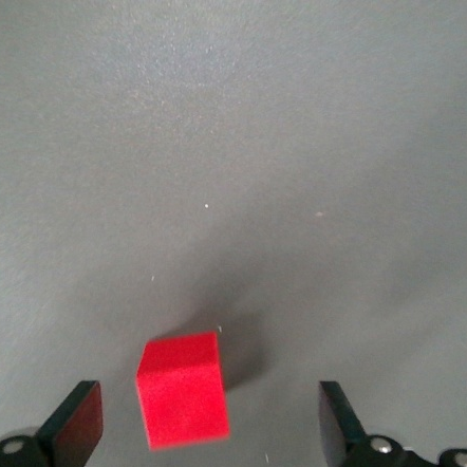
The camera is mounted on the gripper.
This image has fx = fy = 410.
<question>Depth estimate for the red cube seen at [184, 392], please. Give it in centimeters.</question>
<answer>Approx. 15.9 cm</answer>
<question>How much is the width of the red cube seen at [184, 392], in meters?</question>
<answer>Approx. 0.033 m</answer>
